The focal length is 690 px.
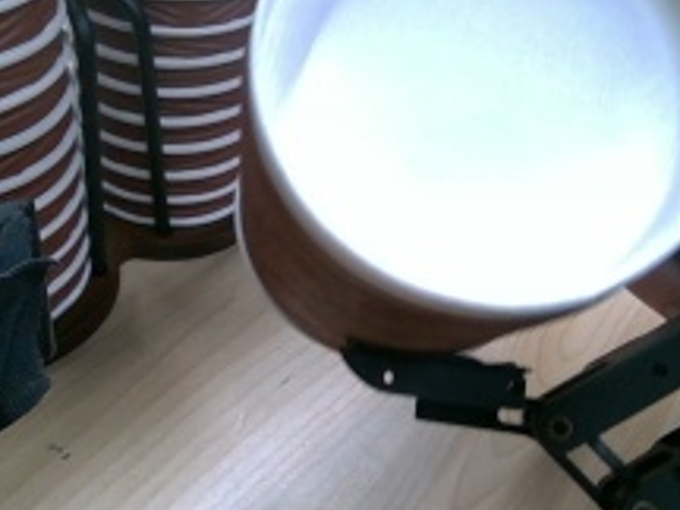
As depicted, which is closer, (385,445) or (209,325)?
(385,445)

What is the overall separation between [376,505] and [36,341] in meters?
0.181

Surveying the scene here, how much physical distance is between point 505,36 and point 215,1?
178 mm

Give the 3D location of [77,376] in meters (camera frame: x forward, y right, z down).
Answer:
(0.269, -0.104, 0.048)

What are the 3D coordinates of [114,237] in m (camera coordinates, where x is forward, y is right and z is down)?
(0.312, -0.104, -0.008)

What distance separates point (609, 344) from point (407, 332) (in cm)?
22.8

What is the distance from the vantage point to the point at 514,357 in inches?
12.18

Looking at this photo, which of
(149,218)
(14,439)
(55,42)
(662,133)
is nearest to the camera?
(662,133)

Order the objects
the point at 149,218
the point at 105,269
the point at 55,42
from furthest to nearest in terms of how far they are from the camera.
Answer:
the point at 149,218
the point at 105,269
the point at 55,42

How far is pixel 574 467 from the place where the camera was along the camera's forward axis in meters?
0.150

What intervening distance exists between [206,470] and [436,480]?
3.30 inches

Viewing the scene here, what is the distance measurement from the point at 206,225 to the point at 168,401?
3.68 inches

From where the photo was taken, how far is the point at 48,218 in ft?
0.796

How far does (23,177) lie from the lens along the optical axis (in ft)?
0.726

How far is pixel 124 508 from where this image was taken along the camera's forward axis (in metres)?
0.233

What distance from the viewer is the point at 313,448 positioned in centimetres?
26.1

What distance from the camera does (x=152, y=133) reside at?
28.2 cm

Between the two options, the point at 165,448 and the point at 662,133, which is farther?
the point at 165,448

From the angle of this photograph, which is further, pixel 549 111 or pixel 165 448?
pixel 165 448

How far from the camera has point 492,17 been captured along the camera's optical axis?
0.109m

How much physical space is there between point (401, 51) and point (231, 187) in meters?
0.226

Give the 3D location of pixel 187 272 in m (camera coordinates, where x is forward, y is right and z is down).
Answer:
(0.319, -0.072, 0.008)

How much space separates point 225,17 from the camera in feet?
0.870
